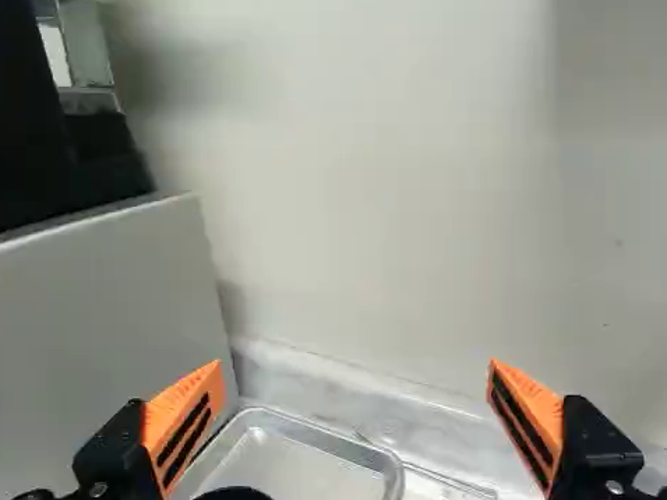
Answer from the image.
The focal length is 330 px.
> how about pixel (343, 358), is it farther than 70 cm from the camera
Answer yes or no.
No.
> The tray at pixel (369, 453) from pixel (343, 358), distance in cm?
12
> Pixel (366, 440) or pixel (84, 300), which one's closer?
pixel (84, 300)
> Need depth of the tray at pixel (369, 453) from the camera. In cm, please.
38
> how far away is pixel (635, 261) from the camera in this shot
In cm, please.
26
